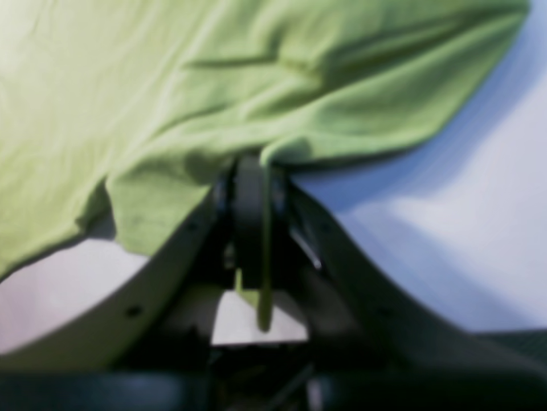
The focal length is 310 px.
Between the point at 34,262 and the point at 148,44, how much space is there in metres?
0.227

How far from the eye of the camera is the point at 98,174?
0.634 feet

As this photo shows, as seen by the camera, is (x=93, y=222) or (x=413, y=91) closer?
(x=413, y=91)

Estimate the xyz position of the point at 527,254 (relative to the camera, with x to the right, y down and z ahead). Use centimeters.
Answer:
(6.9, 1.3, 8.8)

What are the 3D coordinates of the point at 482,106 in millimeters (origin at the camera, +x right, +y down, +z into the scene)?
(61, -29, 93)

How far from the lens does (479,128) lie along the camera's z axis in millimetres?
95

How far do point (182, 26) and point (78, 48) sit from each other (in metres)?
0.115

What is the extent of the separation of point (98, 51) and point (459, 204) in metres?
0.232

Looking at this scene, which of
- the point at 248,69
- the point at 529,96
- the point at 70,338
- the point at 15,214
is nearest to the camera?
the point at 70,338

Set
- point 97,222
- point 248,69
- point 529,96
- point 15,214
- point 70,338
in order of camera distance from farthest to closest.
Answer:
point 15,214 → point 97,222 → point 248,69 → point 529,96 → point 70,338

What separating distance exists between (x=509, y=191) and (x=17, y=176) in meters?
0.367

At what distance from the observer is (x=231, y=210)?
95 millimetres

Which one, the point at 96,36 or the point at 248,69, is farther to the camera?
the point at 96,36

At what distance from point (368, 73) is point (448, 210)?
0.051 metres

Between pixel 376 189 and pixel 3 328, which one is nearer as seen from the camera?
pixel 376 189

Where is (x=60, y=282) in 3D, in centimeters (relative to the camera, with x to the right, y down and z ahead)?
(-17.2, 6.2, 24.4)

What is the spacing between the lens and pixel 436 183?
10.1 centimetres

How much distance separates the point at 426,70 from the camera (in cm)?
9.5

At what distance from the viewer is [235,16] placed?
0.130 metres

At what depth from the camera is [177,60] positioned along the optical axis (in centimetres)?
14.9

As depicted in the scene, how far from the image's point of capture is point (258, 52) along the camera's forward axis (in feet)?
0.410

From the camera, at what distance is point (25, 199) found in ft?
0.898
